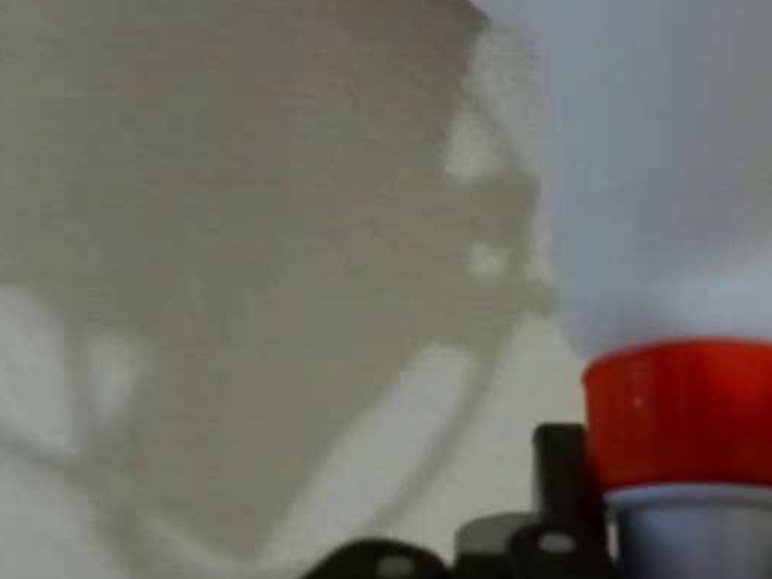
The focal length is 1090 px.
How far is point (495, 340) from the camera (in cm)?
53.4
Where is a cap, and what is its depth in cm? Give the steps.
Location: (702, 403)
Edge pixels: (703, 480), (704, 338)
Apparent span = √((704 − 703)² + (480 − 338)²) = 142 px
Physical span ≈ 1.9 cm
Depth = focal length × physical span / apparent span = 1090 × 1.9 / 142 = 14.6 cm
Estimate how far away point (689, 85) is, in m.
0.15
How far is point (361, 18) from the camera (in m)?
0.53
